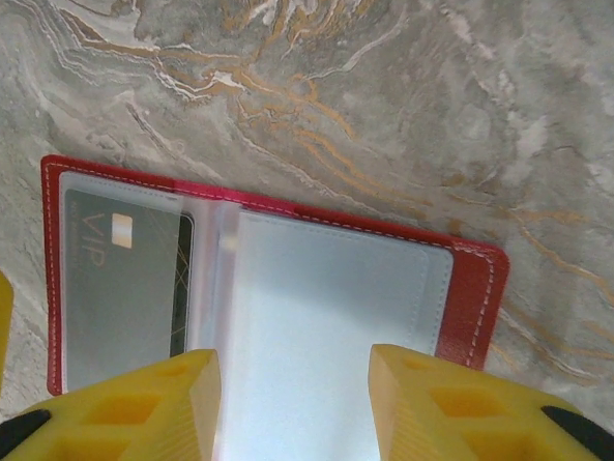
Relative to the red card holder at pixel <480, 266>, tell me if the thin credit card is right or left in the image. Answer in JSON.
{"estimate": "left"}

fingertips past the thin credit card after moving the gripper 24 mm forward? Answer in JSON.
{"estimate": false}

